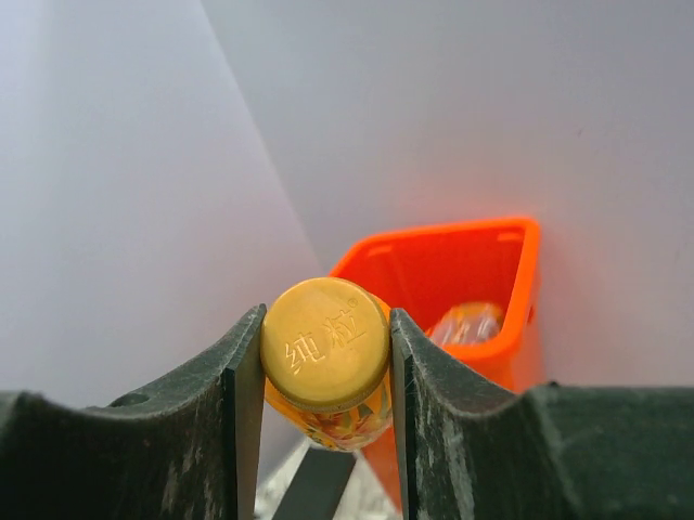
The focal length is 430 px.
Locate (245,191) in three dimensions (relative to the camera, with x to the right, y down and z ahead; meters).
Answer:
(-0.203, -0.139, 0.822)

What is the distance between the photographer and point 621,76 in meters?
0.45

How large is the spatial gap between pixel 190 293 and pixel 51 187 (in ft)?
0.86

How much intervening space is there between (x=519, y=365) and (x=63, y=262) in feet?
2.08

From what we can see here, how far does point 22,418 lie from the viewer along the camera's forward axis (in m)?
0.04

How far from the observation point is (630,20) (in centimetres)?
42.2

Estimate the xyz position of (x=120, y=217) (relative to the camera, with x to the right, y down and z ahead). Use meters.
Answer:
(-0.360, -0.072, 0.662)

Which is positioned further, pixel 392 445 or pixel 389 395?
pixel 392 445

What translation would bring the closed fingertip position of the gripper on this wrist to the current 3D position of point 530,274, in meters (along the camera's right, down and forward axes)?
(0.216, -0.006, 0.344)

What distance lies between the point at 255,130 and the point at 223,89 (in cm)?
9.3

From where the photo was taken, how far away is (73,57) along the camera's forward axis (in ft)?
1.99

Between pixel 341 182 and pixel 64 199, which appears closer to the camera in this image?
pixel 64 199

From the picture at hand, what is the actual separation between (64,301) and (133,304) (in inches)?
3.84

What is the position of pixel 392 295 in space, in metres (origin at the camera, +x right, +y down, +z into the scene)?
(0.073, 0.057, 0.753)

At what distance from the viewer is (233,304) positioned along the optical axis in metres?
0.81

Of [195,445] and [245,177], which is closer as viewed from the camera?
[195,445]

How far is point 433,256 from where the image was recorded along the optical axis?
2.283 ft

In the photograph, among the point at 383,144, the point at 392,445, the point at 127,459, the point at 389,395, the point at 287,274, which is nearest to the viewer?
the point at 127,459

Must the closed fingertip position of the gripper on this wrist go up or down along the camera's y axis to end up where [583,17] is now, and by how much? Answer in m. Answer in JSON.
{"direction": "up", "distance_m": 0.279}

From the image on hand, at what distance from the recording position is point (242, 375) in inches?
3.93

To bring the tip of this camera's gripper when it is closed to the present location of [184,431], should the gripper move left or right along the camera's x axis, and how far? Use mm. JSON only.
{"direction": "left", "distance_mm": 21}

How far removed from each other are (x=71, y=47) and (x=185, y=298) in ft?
1.36

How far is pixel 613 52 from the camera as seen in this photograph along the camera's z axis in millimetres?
444

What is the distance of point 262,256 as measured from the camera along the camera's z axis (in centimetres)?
85.8

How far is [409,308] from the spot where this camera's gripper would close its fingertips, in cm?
63.2

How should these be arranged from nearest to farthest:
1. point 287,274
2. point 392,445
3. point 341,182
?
point 392,445
point 341,182
point 287,274

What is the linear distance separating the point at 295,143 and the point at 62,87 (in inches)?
14.69
